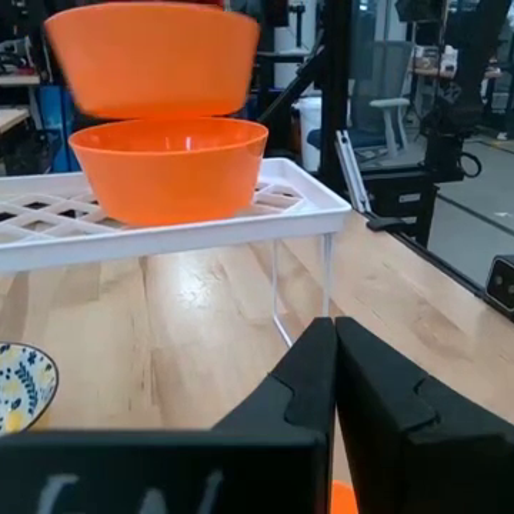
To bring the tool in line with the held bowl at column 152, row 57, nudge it left.
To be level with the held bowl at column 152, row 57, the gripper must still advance 14.5 centimeters.
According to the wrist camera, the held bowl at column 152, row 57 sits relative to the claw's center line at 7.2 centimeters up.
